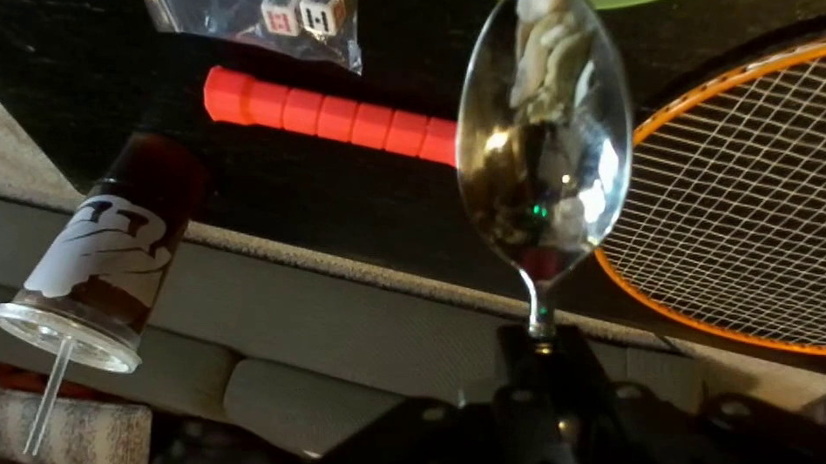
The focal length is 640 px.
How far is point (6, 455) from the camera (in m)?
1.496
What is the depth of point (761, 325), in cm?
43.7
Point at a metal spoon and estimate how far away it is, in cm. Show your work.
Position in the image: (545, 162)
Edges: (456, 159), (629, 171)
Span in the image = sqrt((629 - 456)^2 + (171 - 159)^2) = 173 px
Physical span ≈ 4.4 cm
Depth = focal length * physical span / span in the image = 640 * 4.4 / 173 = 16.3 cm
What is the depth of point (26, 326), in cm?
38.4
